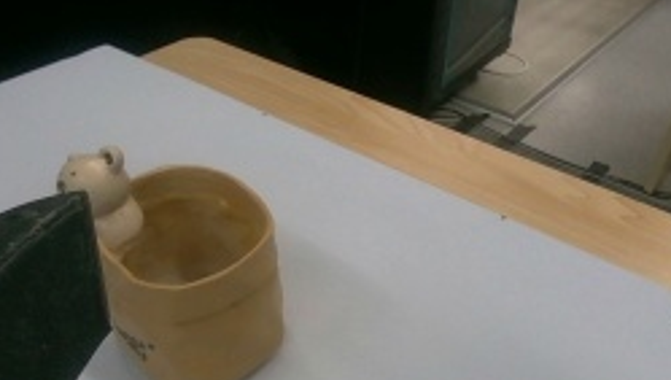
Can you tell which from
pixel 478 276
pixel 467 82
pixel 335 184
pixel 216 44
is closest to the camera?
pixel 478 276

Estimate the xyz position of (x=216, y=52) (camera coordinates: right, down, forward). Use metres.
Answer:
(-0.116, -0.135, 0.591)

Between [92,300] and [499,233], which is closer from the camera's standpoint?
[92,300]

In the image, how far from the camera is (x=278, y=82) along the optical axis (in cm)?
54.4

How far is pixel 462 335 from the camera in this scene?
28.6 cm

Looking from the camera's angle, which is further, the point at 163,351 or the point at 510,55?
the point at 510,55

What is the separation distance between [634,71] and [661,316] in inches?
84.63

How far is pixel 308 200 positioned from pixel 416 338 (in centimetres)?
12.3

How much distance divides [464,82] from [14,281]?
78.27 inches

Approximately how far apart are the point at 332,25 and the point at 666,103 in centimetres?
125.0

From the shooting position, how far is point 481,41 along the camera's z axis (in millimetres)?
1905

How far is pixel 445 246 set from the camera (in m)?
0.338

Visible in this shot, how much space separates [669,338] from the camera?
0.284 meters

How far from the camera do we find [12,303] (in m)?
0.065

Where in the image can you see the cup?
(195, 281)

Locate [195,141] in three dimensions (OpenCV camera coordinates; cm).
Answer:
(-10.0, -3.4, 42.5)

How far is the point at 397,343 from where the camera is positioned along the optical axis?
282mm

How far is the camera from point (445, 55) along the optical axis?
1684mm
